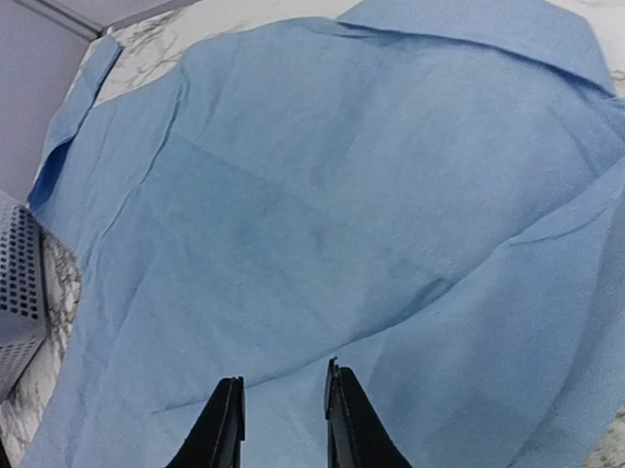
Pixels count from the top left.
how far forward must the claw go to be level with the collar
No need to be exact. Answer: 9 cm in the pointing direction.
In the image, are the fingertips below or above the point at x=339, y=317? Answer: In the image, the fingertips are below the point at x=339, y=317.
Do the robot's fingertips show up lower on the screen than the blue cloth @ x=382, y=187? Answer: Yes.
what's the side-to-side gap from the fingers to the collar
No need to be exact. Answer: It's 11 cm to the right.
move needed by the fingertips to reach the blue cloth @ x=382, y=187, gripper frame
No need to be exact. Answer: Go 5 cm to the right, 2 cm up and 9 cm forward.
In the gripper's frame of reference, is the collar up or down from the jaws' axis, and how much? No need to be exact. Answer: Estimate: 10 cm up.
